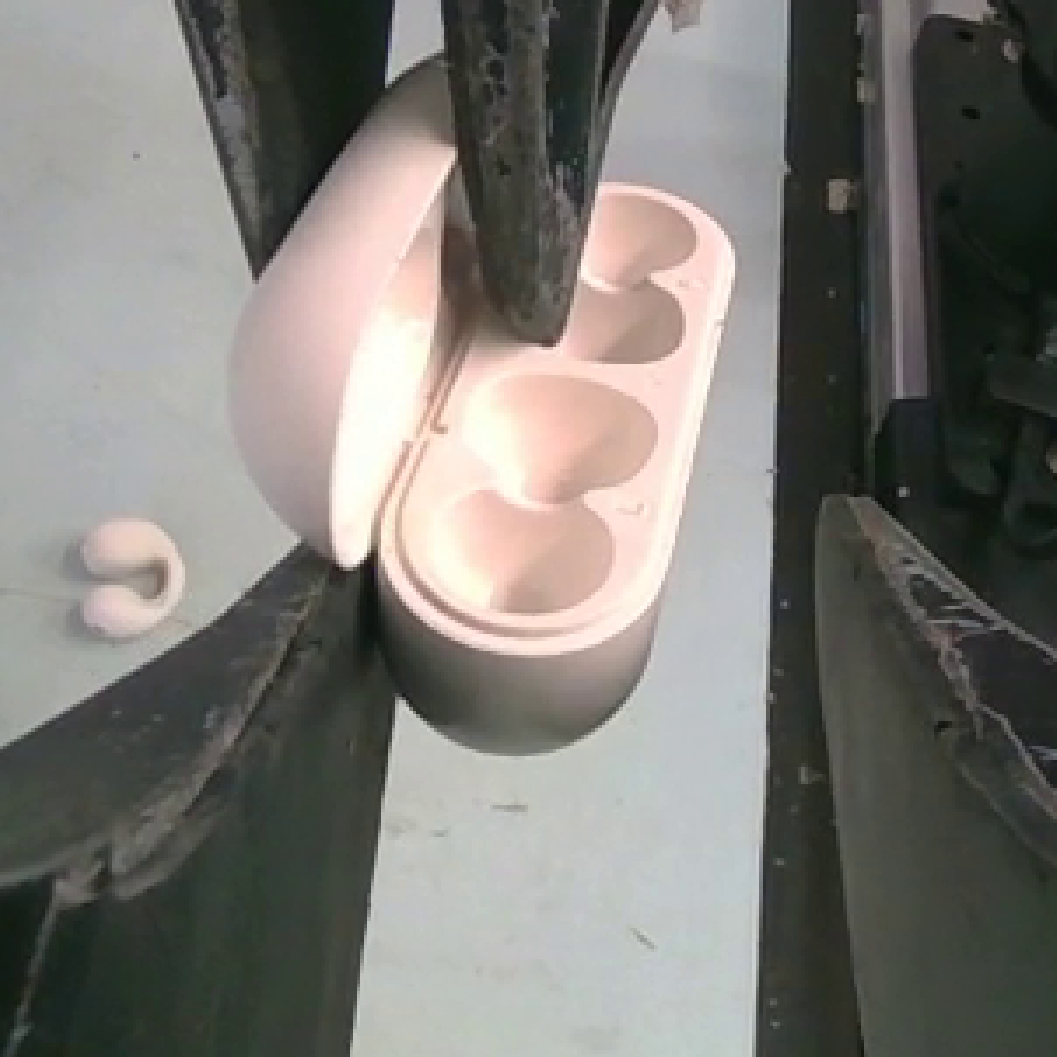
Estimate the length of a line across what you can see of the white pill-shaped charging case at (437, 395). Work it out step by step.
True span ≈ 3.9 cm
Endpoints: (255, 295), (678, 529)
Span in pixels = √((678 - 255)² + (529 - 295)²) = 483 px
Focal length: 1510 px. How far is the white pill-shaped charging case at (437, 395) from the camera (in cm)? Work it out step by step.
Depth = focal length × true span / span in pixels = 1510 × 3.9 / 483 = 12.2 cm
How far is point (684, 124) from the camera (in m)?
0.480
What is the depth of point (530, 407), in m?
0.134
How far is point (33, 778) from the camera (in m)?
0.083
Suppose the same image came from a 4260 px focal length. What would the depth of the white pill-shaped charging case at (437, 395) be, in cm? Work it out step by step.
Depth = focal length × true span / span in pixels = 4260 × 3.9 / 483 = 34.4 cm
